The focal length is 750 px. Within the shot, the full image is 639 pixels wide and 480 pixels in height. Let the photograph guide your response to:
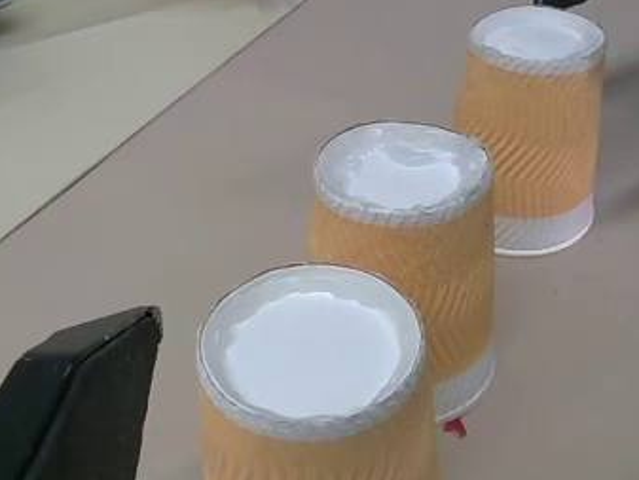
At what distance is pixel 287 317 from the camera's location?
0.597ft

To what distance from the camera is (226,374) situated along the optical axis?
16.9 cm

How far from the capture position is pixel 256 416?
0.525 feet

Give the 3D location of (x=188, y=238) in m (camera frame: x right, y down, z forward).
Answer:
(-0.058, 0.000, 0.335)

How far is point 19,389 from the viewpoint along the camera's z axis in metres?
0.07

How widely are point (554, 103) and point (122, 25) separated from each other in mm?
340

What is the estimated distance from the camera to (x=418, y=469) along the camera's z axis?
0.591ft

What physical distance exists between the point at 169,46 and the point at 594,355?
0.34m

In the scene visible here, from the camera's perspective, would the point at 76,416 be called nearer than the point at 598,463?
Yes

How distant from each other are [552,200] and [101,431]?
0.862 feet

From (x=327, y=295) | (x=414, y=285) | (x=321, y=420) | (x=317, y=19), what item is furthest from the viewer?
(x=317, y=19)

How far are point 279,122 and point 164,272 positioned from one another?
129 millimetres

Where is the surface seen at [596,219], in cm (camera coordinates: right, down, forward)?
(12.3, -0.9, 33.2)

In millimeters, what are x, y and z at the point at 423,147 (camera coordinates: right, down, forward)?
(32, -28, 230)

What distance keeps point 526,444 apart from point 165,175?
221 millimetres

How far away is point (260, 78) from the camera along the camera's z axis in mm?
454

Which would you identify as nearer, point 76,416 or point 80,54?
point 76,416

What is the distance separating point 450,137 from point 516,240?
10.0 centimetres

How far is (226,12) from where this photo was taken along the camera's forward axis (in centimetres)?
53.5

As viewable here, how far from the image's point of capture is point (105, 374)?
81 mm

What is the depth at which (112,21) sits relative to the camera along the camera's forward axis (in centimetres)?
52.9

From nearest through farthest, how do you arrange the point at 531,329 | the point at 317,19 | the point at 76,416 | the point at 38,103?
the point at 76,416
the point at 531,329
the point at 38,103
the point at 317,19

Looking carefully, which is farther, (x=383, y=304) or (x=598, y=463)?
(x=598, y=463)
